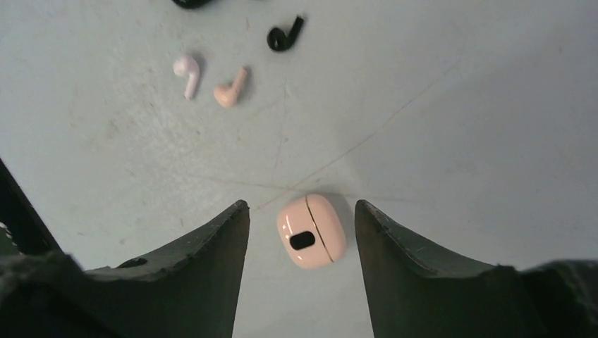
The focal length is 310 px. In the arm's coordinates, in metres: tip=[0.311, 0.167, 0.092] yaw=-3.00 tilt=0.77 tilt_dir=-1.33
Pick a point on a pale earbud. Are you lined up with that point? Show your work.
Pale earbud: at (185, 67)
Spot straight below the gripper: (312, 179)
Gap right in the image ~ -0.090 m
Gap up in the image ~ 0.084 m
Image right, in the arm's axes = (cos(yaw), sin(yaw)) = (cos(-3.00), sin(-3.00)) = (-0.990, -0.141)
Image up, in the arm's axes = (-sin(yaw), cos(yaw)) = (0.141, -0.990)
Move = gap right * image right + gap up * image up = -0.090 * (-0.990, -0.141) + 0.084 * (0.141, -0.990) = (0.101, -0.070) m
Goal = tip + move = (0.311, 0.167) + (0.101, -0.070) = (0.412, 0.097) m
Distance to move = sqrt(0.101**2 + (-0.070)**2) = 0.123 m
Lined up (within 0.02 m)? 0.123 >= 0.02, so no
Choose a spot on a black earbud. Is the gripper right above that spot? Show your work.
Black earbud: at (281, 42)
Spot straight below the gripper: (312, 179)
Gap right in the image ~ -0.020 m
Gap up in the image ~ 0.099 m
Image right, in the arm's axes = (cos(yaw), sin(yaw)) = (cos(-3.00), sin(-3.00)) = (-0.990, -0.141)
Image up, in the arm's axes = (-sin(yaw), cos(yaw)) = (0.141, -0.990)
Move = gap right * image right + gap up * image up = -0.020 * (-0.990, -0.141) + 0.099 * (0.141, -0.990) = (0.034, -0.095) m
Goal = tip + move = (0.311, 0.167) + (0.034, -0.095) = (0.345, 0.072) m
Distance to move = sqrt(0.034**2 + (-0.095)**2) = 0.101 m
Lined up (within 0.02 m)? 0.101 >= 0.02, so no
